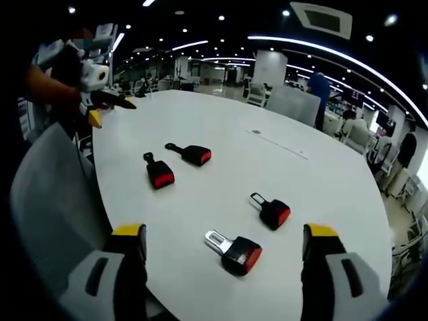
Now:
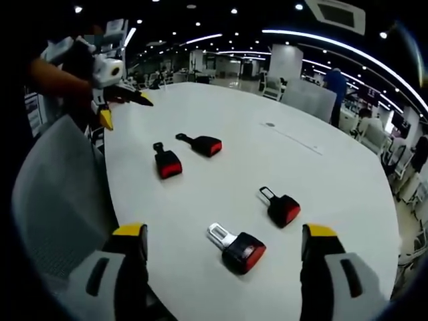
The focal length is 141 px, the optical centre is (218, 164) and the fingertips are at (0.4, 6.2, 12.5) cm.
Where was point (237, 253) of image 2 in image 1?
[236, 256]
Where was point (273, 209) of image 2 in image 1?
[264, 213]
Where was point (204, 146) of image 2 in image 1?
[194, 155]
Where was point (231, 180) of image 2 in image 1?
[222, 187]
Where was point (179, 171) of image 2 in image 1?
[171, 181]
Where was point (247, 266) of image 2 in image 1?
[246, 267]
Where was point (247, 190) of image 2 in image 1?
[237, 197]
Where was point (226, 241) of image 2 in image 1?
[224, 246]
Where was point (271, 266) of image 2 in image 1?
[267, 267]
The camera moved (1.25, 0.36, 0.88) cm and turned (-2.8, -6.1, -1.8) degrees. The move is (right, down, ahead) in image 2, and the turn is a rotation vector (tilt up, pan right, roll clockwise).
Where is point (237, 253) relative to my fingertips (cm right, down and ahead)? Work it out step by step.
Match in image 1: (236, 256)
Lens distortion: too large to triangulate
Depth by eye ≈ 15.2 cm
Right of the camera ≈ 2.4 cm
Down from the camera ≈ 11.3 cm
From the fingertips = (right, down, depth) - fingertips = (2.4, 11.3, 15.2) - (0.4, 6.2, 12.5) = (2.0, 5.1, 2.7) cm
Is that point where the fingertips would close? no
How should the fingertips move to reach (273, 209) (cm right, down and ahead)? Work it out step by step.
Match in image 1: (264, 213)
Lens distortion: small
With the camera's turn undone = (264, 213) rotated by (2.8, 6.1, 1.8) degrees = (279, 209)
Parallax in x = 279 - 273 = 6 px, too small to triangulate
Depth by eye ≈ 21.5 cm
Right of the camera ≈ 9.0 cm
Down from the camera ≈ 7.6 cm
From the fingertips = (right, down, depth) - fingertips = (9.0, 7.6, 21.5) - (0.4, 6.2, 12.5) = (8.6, 1.4, 9.0) cm
Is that point where the fingertips would close? no
